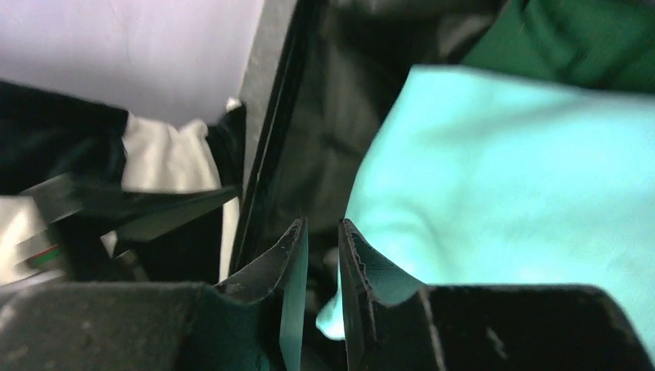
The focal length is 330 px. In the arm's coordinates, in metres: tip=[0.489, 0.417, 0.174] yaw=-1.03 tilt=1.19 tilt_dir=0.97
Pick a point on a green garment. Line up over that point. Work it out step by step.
Green garment: at (578, 42)
Where the gripper would land: (411, 224)
Gap right in the image ≈ 0.085 m
Gap up in the image ≈ 0.093 m
Image right, in the arm's axes = (cos(yaw), sin(yaw)) = (cos(-1.03), sin(-1.03)) = (0.515, -0.857)
Image up, in the arm's axes = (-sin(yaw), cos(yaw)) = (0.857, 0.515)
Move = gap right × image right + gap up × image up = 0.085 × (0.515, -0.857) + 0.093 × (0.857, 0.515) = (0.123, -0.025) m
New position = tip + move = (0.489, 0.417) + (0.123, -0.025) = (0.612, 0.392) m
Length of the move = √(0.123² + (-0.025)²) = 0.126 m
Lined up already (within 0.02 m)? 0.126 ≥ 0.02, so no
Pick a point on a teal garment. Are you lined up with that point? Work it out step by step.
Teal garment: at (503, 193)
Where the gripper would land: (411, 224)
Gap right in the image ≈ 0.049 m
Gap up in the image ≈ 0.016 m
Image right, in the arm's axes = (cos(yaw), sin(yaw)) = (cos(-1.03), sin(-1.03)) = (0.515, -0.857)
Image up, in the arm's axes = (-sin(yaw), cos(yaw)) = (0.857, 0.515)
Move = gap right × image right + gap up × image up = 0.049 × (0.515, -0.857) + 0.016 × (0.857, 0.515) = (0.039, -0.034) m
New position = tip + move = (0.489, 0.417) + (0.039, -0.034) = (0.528, 0.383) m
Length of the move = √(0.039² + (-0.034)²) = 0.052 m
Lined up (within 0.02 m)? 0.052 ≥ 0.02, so no
